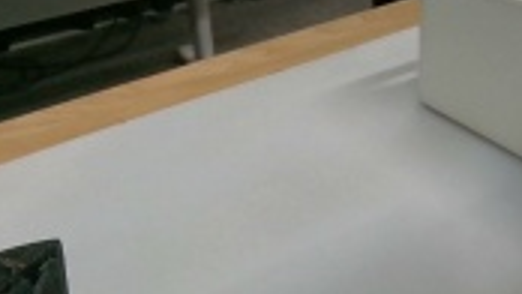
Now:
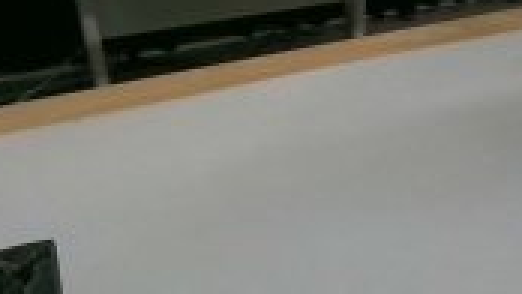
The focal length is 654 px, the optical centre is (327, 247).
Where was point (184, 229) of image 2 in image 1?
out of view
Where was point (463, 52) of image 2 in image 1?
[257, 95]
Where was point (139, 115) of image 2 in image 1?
out of view
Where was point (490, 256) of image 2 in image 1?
out of view
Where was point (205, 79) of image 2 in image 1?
out of view
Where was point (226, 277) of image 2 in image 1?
out of view
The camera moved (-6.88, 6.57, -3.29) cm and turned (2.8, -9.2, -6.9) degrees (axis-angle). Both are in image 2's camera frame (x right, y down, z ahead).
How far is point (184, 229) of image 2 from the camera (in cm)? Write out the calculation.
Match in image 1: out of view, so can't triangulate
Estimated depth ≈ 31.8 cm
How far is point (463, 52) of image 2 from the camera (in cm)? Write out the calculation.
Match in image 1: (257, 95)
Lens distortion: small
Corrected for the turn = (257, 95) rotated by (-2.8, 9.2, 6.9) degrees = (379, 128)
Parallax in x = 379 - 463 = -84 px
Pixels from centre = 379 - 327 = 52 px
Depth = (focal length · move right - pixels from centre · move ahead) / parallax = (654 · (-6.88) - 52 · (-3.29)) / (-84) = (-4499.52 - (-171.08)) / (-84) = -4328.44 / (-84) = 51.5 cm
